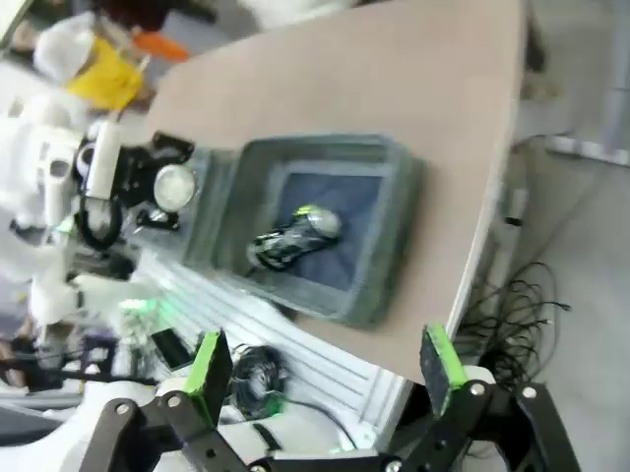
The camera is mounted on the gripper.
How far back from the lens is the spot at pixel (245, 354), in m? 0.751
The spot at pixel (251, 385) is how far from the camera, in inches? 28.2
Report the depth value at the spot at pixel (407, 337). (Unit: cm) 40.9
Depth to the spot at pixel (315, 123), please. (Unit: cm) 59.4
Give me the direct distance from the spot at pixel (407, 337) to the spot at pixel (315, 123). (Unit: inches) 15.2
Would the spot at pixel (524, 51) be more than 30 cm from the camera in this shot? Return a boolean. true
